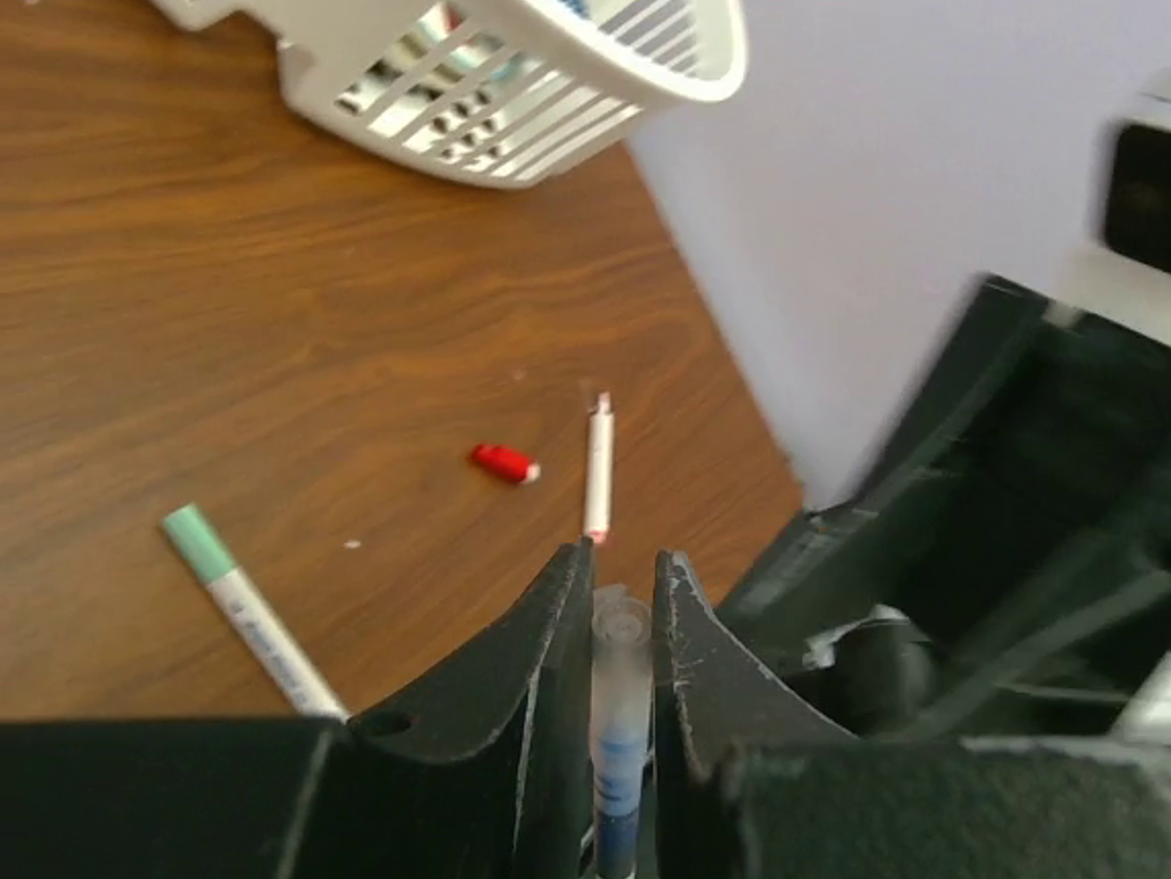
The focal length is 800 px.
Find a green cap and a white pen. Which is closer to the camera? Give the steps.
Green cap: pixel (185, 525), depth ≈ 30.6 cm
White pen: pixel (602, 419), depth ≈ 54.0 cm
Comparison: 30.6 < 54.0
Answer: green cap
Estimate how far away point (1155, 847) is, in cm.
3.1
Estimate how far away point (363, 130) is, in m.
0.43
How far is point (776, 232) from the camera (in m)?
0.74
